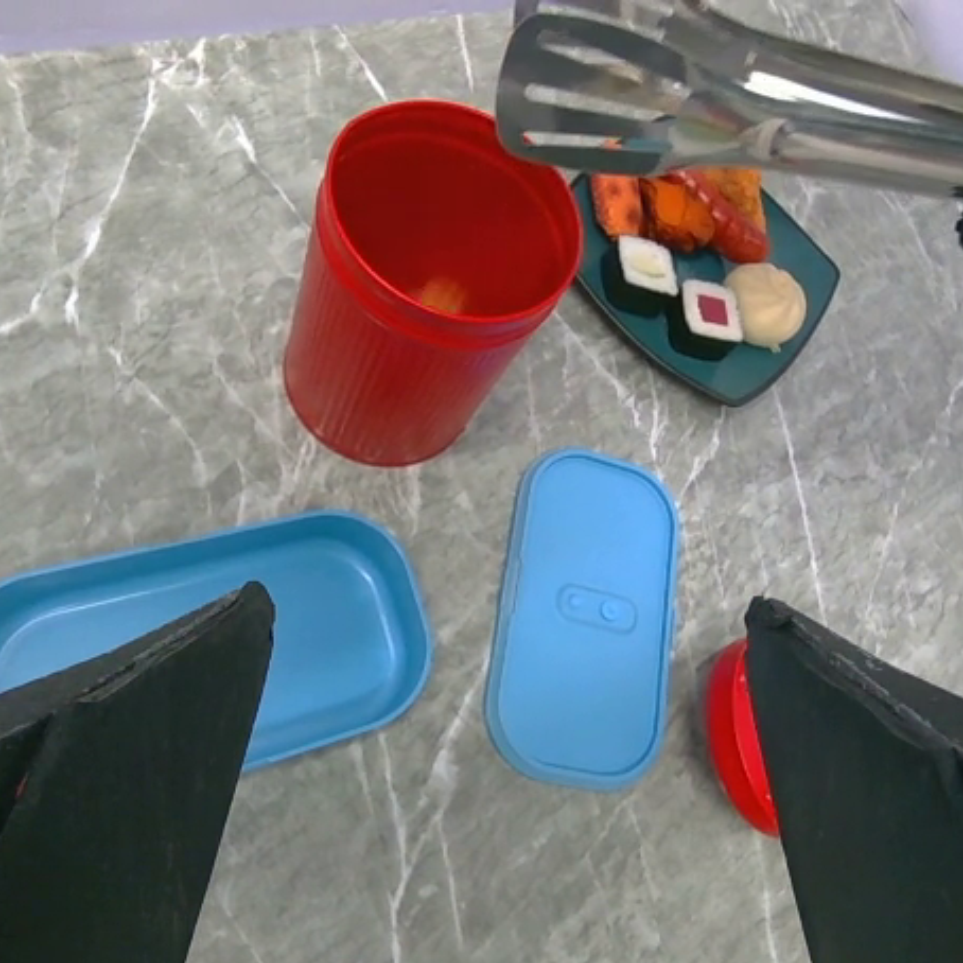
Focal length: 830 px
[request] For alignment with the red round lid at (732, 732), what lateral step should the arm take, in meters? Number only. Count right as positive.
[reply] 0.100
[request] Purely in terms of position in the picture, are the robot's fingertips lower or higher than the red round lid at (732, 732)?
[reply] higher
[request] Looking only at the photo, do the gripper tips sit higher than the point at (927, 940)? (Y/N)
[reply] Y
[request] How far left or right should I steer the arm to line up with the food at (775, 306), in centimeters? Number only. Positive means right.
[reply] 15.4
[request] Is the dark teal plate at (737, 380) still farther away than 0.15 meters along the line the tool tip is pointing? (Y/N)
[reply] Y
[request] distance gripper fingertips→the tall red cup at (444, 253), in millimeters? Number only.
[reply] 296
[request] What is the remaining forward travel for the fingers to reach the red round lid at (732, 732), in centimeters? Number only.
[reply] 9.6
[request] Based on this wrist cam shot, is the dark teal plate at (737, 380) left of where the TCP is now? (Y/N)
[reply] N
